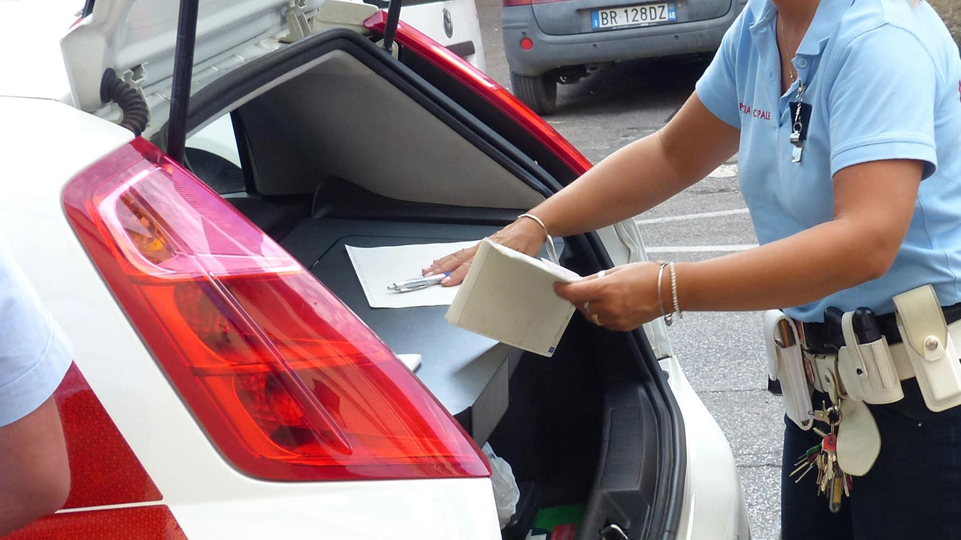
(1) Which is nearest the camera out of the ballpoint pen and the white notepad near <513, 299>?
Solution: The white notepad, it seems.
(2) Can u tell how long the lanyard is
Use metres. No need to be exact.
Solution: I'd put the lanyard at 0.1 m.
(3) Compared to 0.05 m, is the coiled black cable wider? Reply YES or NO.
Solution: NO
